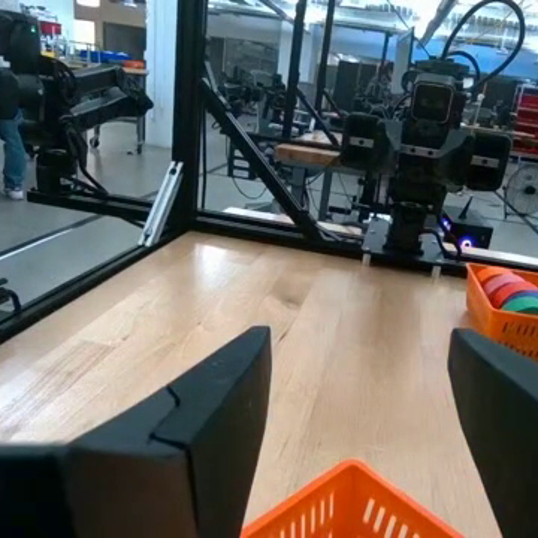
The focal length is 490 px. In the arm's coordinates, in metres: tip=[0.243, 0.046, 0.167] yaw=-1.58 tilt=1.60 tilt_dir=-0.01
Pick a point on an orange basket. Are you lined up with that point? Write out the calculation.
Orange basket: pixel (347, 505)
Going straight down, the gripper lands: below the image
Gap right in the image ≈ 0.021 m
Gap up in the image ≈ 0.105 m
Image right, in the arm's axes = (cos(yaw), sin(yaw)) = (cos(-1.58), sin(-1.58)) = (-0.009, -1.000)
Image up, in the arm's axes = (-sin(yaw), cos(yaw)) = (1.000, -0.009)
Move = gap right × image right + gap up × image up = 0.021 × (-0.009, -1.000) + 0.105 × (1.000, -0.009) = (0.105, -0.022) m
New position = tip + move = (0.243, 0.046) + (0.105, -0.022) = (0.348, 0.024) m
Length of the move = √(0.105² + (-0.022)²) = 0.107 m
Lined up (within 0.02 m)? 0.107 ≥ 0.02, so no
